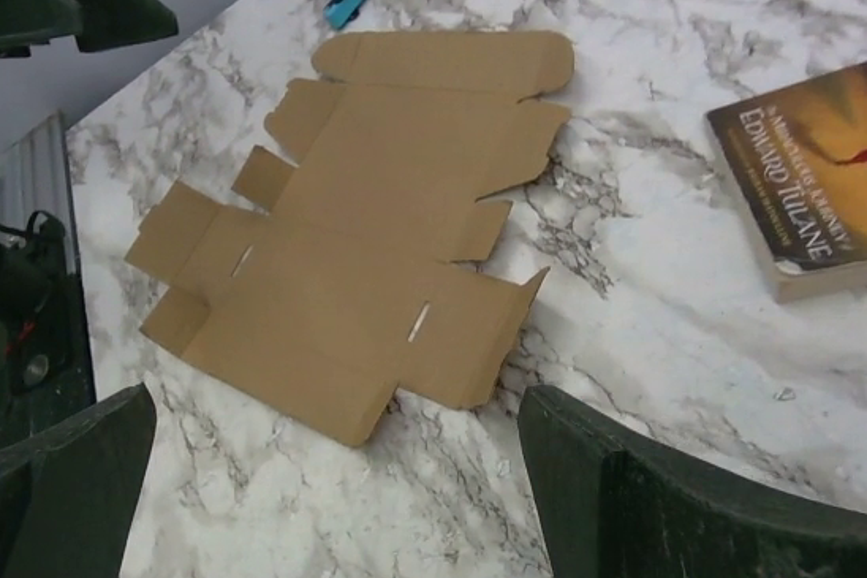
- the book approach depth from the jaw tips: 20.7 cm
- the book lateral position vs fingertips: Right: 24.6 cm
